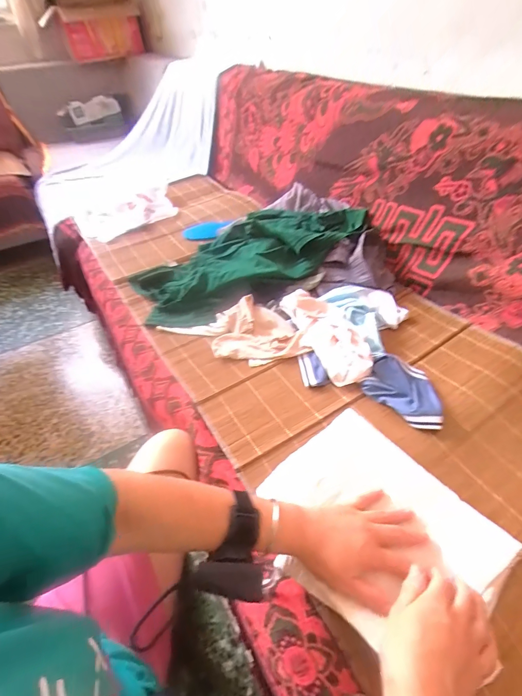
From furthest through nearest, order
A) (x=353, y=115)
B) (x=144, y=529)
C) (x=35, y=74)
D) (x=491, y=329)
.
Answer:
(x=35, y=74)
(x=353, y=115)
(x=491, y=329)
(x=144, y=529)

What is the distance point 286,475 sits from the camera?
49.7 cm

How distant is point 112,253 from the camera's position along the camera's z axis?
3.368 feet

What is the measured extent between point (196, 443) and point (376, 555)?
0.317 meters

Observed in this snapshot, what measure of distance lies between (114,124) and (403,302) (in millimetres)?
2051

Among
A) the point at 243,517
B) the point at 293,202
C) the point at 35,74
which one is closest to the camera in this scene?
the point at 243,517

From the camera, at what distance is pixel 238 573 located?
0.358 m

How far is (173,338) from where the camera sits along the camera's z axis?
776mm

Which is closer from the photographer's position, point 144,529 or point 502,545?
point 144,529

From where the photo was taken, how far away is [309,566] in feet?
1.278

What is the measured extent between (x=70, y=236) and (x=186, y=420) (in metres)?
1.004

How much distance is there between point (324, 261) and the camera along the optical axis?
2.888 ft

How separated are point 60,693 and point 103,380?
116.2cm

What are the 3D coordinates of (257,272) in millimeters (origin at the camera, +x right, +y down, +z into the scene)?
(-10, -188, 852)

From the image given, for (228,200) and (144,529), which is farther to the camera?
(228,200)

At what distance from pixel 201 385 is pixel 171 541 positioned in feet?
1.179

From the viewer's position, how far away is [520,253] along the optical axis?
637 mm

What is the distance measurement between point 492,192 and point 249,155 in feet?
2.743

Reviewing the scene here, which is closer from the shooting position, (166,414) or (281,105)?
(166,414)

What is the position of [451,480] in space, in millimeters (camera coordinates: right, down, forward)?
(288, 200, 521)

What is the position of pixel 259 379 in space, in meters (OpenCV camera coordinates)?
(-0.004, 0.062, 0.676)

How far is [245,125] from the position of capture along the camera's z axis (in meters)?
1.163

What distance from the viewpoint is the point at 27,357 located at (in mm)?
1344
